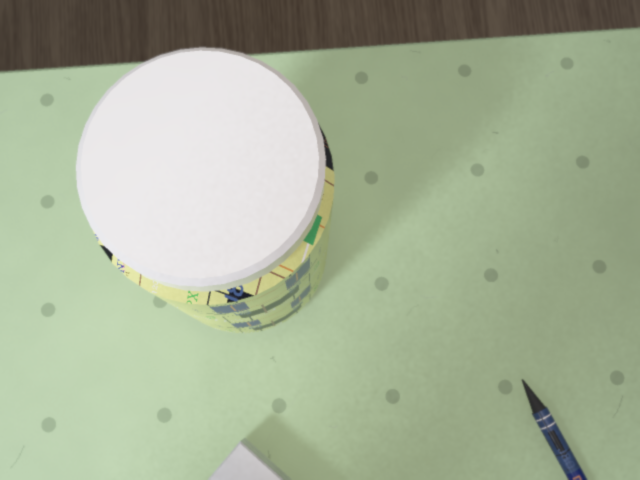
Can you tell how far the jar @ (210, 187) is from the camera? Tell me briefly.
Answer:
Maybe 204 mm.
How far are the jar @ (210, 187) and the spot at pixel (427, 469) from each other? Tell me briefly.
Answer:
approx 190 mm
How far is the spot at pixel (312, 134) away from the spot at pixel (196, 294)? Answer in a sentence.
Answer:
It's about 59 mm.
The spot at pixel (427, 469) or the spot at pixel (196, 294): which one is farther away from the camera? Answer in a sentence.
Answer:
The spot at pixel (427, 469) is deeper.
